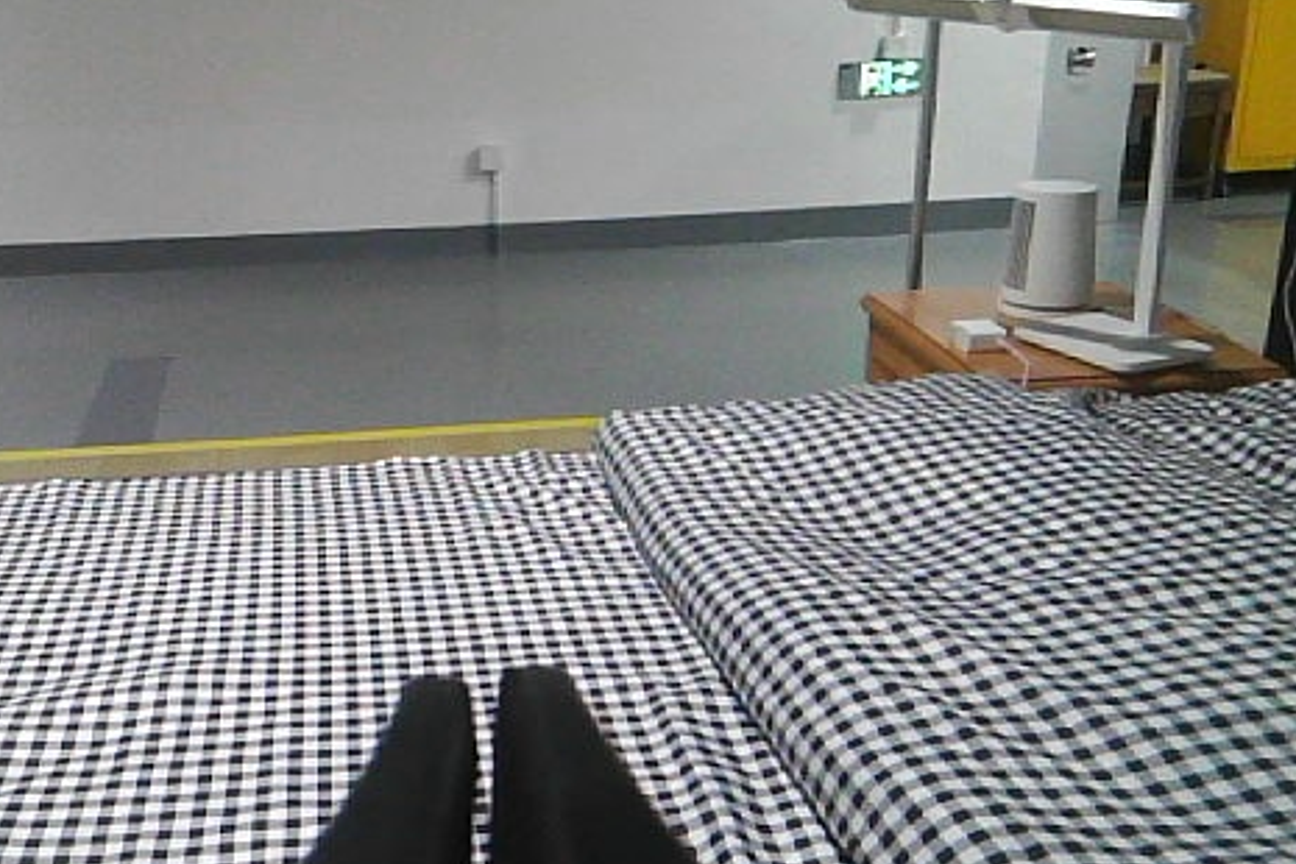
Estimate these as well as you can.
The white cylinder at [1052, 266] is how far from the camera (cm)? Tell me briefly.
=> The camera is separated from the white cylinder at [1052, 266] by 197.0 cm.
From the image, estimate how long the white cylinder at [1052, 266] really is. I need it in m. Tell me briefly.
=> The estimated length of the white cylinder at [1052, 266] is 0.180 m.
